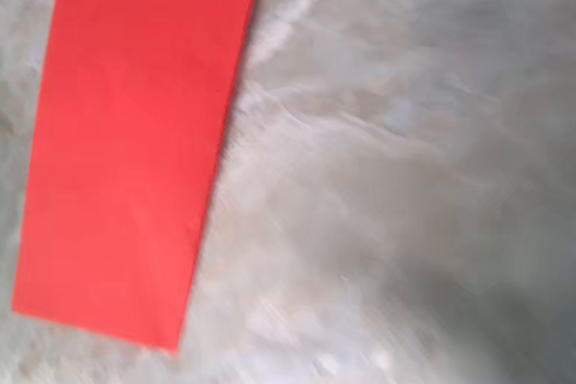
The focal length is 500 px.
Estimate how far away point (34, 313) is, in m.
0.168
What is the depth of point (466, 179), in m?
0.119
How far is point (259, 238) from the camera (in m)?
0.150
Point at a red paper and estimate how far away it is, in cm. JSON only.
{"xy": [152, 12], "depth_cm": 15.0}
